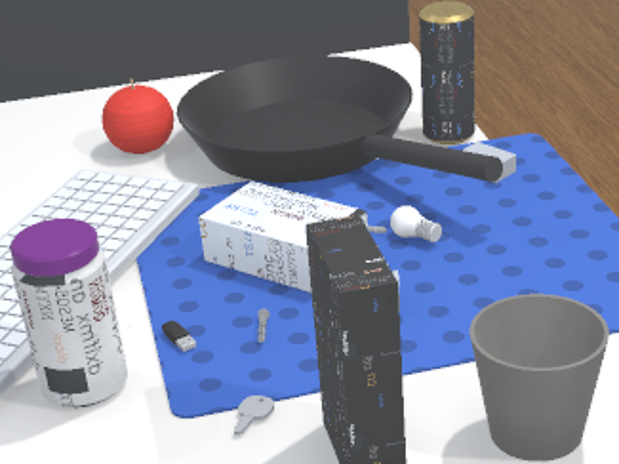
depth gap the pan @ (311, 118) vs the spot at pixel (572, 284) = 31.7 centimetres.
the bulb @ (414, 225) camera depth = 109.3 centimetres.
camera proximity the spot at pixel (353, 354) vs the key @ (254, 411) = The spot at pixel (353, 354).
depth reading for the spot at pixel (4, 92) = 150.9 centimetres.
